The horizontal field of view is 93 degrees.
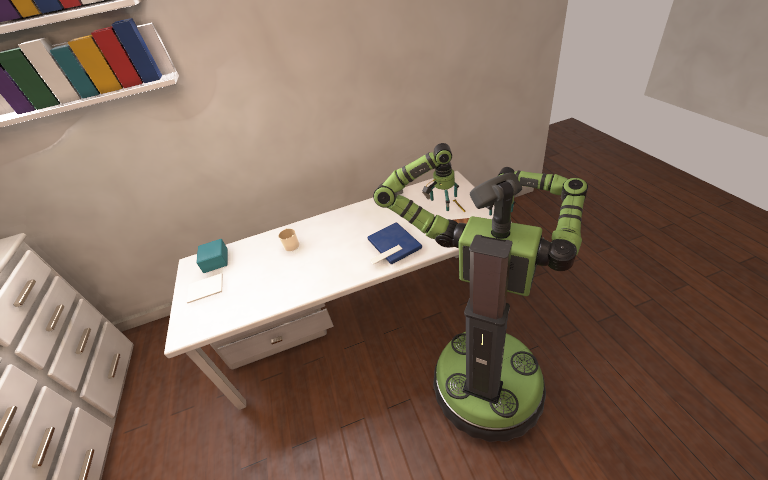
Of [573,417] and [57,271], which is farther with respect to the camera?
[57,271]

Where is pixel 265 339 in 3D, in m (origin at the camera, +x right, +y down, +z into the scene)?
(-0.753, 0.632, 2.317)

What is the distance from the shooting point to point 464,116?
2719 mm

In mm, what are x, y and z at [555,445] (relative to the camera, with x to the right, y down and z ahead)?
(851, 1020, 1810)

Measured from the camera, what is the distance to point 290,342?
2.411m

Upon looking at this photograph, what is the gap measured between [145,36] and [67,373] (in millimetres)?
1827

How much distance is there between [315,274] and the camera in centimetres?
191.2

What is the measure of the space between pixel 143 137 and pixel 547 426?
2741 mm

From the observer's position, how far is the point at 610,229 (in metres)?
2.855

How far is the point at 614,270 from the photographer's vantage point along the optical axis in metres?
2.554

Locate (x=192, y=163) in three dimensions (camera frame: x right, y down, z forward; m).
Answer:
(-1.205, -0.482, 2.296)

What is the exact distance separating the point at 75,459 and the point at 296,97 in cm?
228.2

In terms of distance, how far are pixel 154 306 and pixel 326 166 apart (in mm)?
1741

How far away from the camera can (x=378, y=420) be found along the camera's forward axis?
2.031 m

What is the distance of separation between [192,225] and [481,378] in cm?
211.4

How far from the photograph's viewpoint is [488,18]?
92.52 inches

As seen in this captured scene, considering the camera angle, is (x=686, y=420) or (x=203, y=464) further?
(x=203, y=464)

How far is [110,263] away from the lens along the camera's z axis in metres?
2.514

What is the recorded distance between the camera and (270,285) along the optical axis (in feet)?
6.237

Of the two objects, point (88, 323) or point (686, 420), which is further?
point (88, 323)

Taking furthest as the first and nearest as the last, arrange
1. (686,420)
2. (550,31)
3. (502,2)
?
1. (550,31)
2. (502,2)
3. (686,420)

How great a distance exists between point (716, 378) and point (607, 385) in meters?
0.548

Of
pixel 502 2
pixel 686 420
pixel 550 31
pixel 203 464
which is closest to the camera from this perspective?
pixel 686 420
